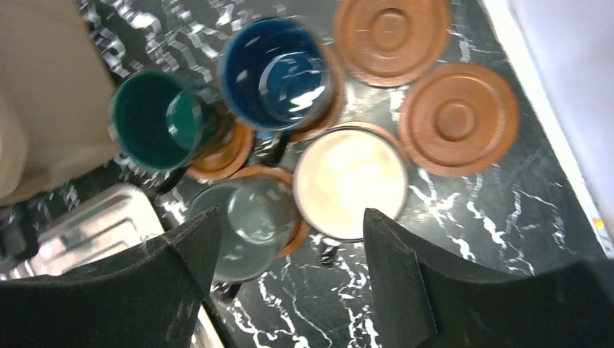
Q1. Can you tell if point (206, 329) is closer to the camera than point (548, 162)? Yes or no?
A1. no

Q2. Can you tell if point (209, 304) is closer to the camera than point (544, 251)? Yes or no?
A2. no

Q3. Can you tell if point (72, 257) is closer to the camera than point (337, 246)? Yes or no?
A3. no

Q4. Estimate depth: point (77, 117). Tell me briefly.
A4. Roughly 29.1 cm.

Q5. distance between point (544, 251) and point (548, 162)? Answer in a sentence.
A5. They're about 8.9 cm apart.

